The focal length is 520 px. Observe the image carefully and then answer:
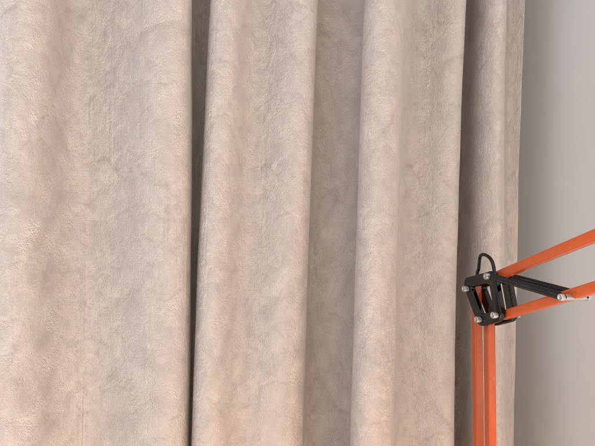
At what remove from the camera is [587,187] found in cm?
63

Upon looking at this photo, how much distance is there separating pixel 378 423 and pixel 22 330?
0.39m

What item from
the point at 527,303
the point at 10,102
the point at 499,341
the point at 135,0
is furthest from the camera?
the point at 499,341

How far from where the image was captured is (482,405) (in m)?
0.52

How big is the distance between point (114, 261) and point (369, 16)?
41 centimetres

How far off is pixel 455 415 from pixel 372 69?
0.48m

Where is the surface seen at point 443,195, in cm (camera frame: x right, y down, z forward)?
(18, -3, 65)

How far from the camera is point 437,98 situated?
0.66 meters

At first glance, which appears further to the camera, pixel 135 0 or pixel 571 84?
pixel 571 84

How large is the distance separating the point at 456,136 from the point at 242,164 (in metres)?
0.27

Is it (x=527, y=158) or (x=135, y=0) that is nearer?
(x=135, y=0)

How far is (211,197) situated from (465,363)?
1.33 feet

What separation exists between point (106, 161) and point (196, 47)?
0.19m

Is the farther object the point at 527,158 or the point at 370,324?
the point at 527,158

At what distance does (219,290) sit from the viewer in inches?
22.9

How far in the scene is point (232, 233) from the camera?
0.60 m

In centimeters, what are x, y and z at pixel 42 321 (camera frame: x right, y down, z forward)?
(-27, 10, 53)

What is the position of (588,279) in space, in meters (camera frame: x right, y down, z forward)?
(0.35, 0.07, 0.63)

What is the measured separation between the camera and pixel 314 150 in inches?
26.6

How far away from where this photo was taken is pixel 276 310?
61cm

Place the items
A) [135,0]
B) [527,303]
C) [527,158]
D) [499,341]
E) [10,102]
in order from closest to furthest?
1. [527,303]
2. [10,102]
3. [135,0]
4. [499,341]
5. [527,158]

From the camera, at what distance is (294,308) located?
24.1 inches

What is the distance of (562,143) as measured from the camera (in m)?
0.68
